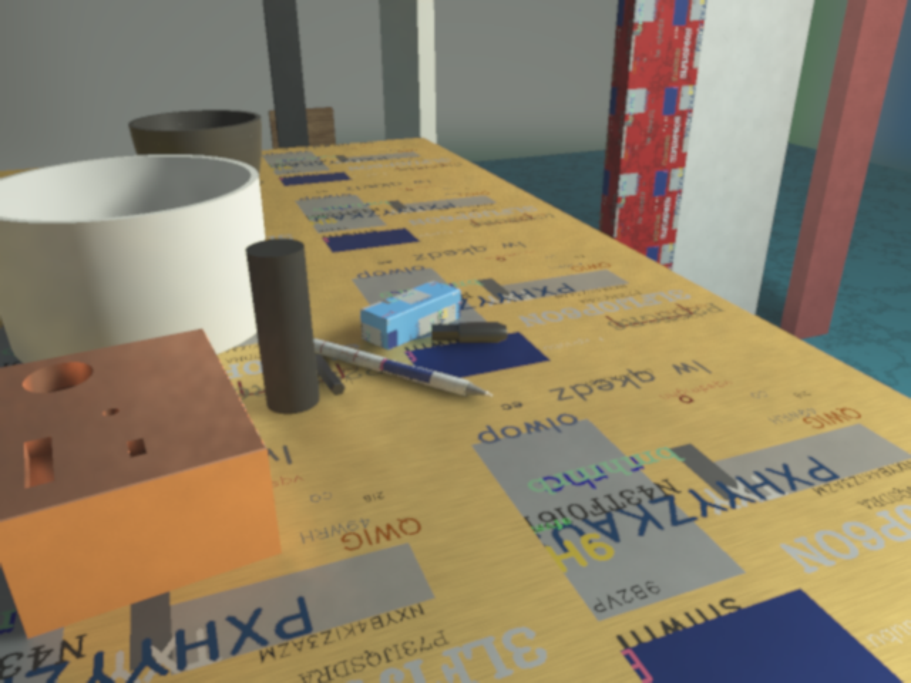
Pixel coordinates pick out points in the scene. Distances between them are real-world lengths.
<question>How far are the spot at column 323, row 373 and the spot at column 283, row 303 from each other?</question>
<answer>About 67 millimetres.</answer>
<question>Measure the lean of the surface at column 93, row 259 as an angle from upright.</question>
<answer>About 1°.</answer>
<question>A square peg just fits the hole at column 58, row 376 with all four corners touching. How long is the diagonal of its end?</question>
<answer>About 28 millimetres.</answer>
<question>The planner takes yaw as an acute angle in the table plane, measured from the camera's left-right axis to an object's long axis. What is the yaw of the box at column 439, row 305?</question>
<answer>About 47°.</answer>
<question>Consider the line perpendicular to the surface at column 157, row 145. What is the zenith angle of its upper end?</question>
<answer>About 85°.</answer>
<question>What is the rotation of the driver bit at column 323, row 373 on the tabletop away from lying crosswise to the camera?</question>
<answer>About 63°.</answer>
